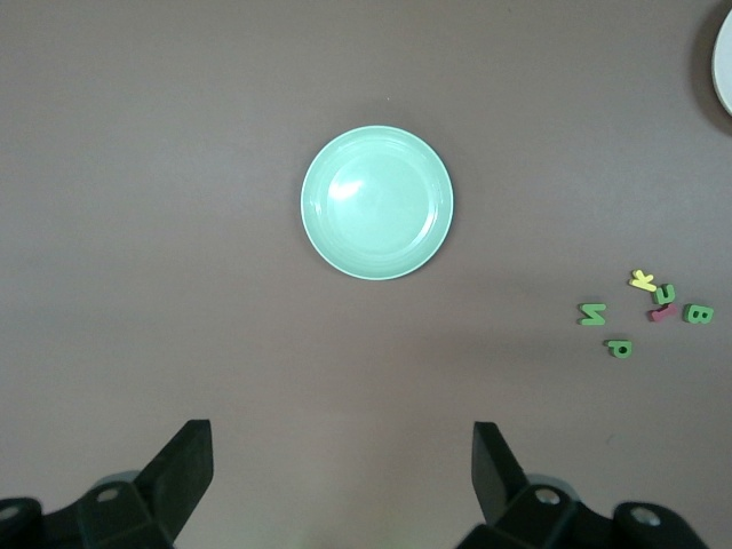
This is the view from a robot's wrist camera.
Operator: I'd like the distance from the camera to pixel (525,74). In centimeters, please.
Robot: Approximately 57 cm.
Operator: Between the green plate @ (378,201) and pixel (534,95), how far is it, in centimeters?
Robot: Approximately 25 cm.
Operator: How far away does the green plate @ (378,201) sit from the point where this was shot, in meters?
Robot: Approximately 0.60 m.
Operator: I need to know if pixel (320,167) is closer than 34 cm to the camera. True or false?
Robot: False.
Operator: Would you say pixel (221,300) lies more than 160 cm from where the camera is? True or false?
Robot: False.
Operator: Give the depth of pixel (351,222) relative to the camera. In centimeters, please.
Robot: Approximately 61 cm.
